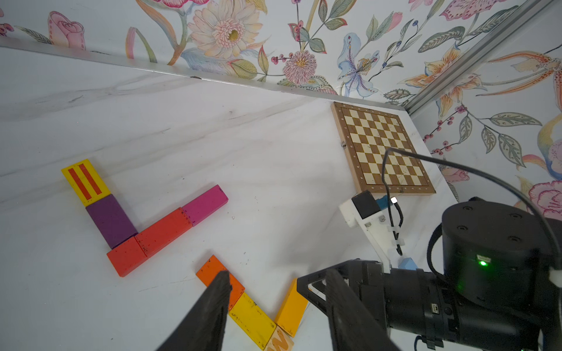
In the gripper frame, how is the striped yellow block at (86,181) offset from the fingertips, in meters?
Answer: Left 0.242 m, down 0.035 m, forward 0.153 m.
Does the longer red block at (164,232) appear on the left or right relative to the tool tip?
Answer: Left.
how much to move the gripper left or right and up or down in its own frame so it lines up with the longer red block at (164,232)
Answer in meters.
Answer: Left 0.146 m, down 0.091 m.
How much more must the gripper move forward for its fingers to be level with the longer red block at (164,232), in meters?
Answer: ~0.130 m.
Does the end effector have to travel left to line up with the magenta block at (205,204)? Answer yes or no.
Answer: Yes.
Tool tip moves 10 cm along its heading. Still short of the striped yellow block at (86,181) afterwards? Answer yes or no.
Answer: Yes.
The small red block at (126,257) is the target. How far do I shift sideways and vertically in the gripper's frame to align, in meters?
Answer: Left 0.177 m, down 0.099 m.
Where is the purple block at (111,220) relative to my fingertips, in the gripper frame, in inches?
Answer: Left 8.0 in, down 2.8 in, forward 4.9 in.
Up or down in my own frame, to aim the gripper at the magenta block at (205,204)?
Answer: Down.
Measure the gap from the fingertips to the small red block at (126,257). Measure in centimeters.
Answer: ~22.5 cm.
